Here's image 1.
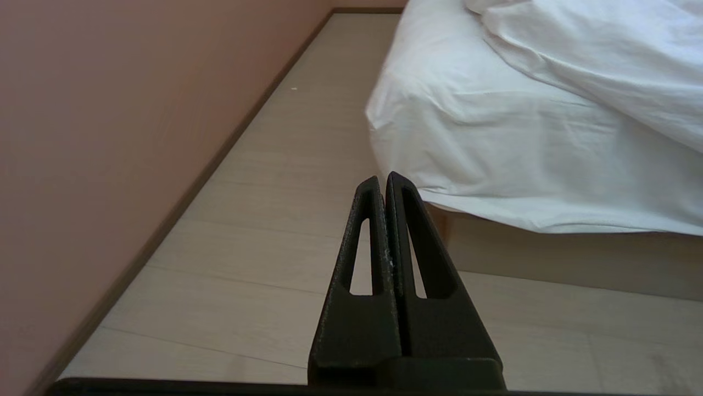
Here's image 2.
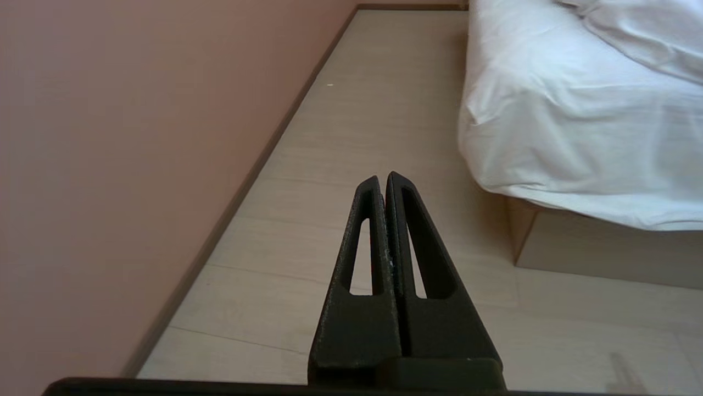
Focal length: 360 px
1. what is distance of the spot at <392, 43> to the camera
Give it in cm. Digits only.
219.2
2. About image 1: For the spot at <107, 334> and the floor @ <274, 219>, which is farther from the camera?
floor @ <274, 219>
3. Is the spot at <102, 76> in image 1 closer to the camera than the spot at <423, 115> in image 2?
yes
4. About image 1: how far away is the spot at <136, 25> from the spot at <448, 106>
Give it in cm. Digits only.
89.5
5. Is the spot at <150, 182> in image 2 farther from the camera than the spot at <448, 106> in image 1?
yes
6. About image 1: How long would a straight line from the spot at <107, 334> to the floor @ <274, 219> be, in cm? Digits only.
54.2
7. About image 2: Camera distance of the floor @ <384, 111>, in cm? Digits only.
162.5
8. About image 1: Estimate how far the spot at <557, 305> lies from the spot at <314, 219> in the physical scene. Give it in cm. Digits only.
72.9
